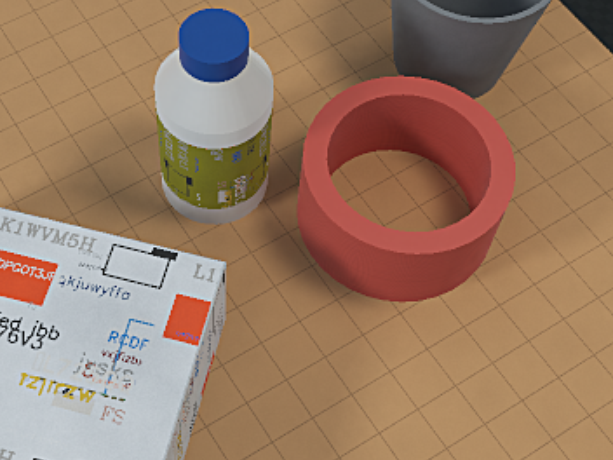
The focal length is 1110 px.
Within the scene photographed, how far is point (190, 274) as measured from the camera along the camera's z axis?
0.469 meters

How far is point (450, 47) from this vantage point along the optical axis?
21.50 inches

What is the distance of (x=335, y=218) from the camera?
1.641 ft

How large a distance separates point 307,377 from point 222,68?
0.149 m

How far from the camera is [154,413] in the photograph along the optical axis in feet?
1.436

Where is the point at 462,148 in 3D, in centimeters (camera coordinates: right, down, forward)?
(7.6, -4.0, 55.0)

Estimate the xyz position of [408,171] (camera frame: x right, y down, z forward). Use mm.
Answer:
(52, -30, 573)

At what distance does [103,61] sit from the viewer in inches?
23.44

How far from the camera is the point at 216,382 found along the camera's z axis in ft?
1.669

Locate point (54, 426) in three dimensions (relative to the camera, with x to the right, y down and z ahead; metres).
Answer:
(-0.099, 0.077, 0.432)

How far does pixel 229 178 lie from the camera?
1.690ft

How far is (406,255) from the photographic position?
1.626ft

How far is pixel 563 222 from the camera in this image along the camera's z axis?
0.564 m
